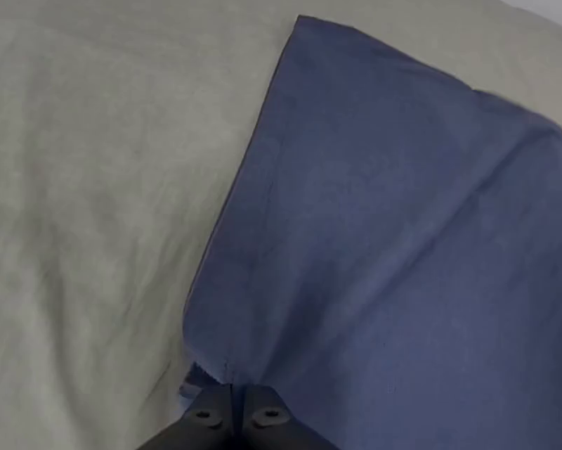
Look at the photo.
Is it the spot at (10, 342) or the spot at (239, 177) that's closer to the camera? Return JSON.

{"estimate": "spot at (10, 342)"}

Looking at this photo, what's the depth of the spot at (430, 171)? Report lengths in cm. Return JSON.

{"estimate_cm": 25.4}

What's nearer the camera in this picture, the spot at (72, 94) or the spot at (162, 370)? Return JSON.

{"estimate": "spot at (162, 370)"}

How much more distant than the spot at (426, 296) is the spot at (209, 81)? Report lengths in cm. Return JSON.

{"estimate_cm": 9.0}

